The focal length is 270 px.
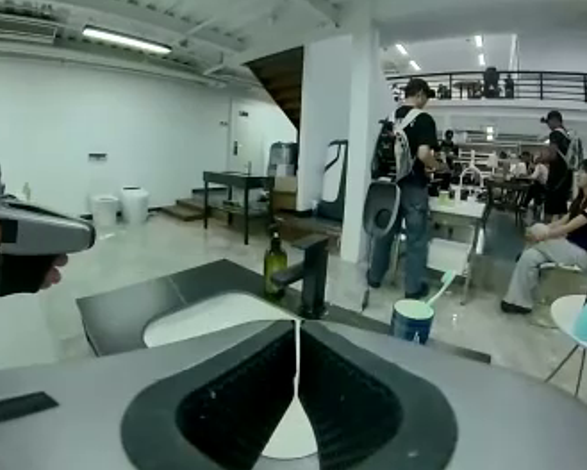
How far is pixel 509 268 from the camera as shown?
211.9cm

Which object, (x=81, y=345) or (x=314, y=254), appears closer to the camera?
(x=314, y=254)

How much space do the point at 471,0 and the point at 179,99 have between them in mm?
4756

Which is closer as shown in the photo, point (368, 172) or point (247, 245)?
point (368, 172)

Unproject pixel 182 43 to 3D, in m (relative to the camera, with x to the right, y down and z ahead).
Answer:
(-1.664, -2.748, 3.186)

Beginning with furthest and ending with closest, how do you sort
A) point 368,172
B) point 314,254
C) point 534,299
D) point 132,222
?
point 132,222
point 368,172
point 534,299
point 314,254

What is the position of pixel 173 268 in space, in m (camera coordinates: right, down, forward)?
(-1.188, 0.360, 2.596)

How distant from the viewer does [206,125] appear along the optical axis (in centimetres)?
500.8

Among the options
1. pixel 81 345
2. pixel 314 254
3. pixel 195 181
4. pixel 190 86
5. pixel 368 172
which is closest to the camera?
pixel 314 254

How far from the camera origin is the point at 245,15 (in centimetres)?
263.7

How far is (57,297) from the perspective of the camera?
1.825m

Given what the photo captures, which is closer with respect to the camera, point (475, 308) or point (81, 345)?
point (81, 345)

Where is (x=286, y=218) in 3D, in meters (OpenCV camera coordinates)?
(-0.095, -0.210, 3.568)

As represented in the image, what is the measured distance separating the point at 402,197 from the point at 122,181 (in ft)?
14.295

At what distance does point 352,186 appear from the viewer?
2.763 m

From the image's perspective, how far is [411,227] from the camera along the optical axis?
201.6cm

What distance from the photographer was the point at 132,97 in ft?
12.412

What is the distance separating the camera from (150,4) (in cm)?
222.5

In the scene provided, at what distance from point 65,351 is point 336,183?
124.06 inches

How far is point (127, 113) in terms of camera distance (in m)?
3.819

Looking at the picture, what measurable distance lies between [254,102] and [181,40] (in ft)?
9.239

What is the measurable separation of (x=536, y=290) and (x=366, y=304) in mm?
1399

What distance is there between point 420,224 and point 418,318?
171.6cm
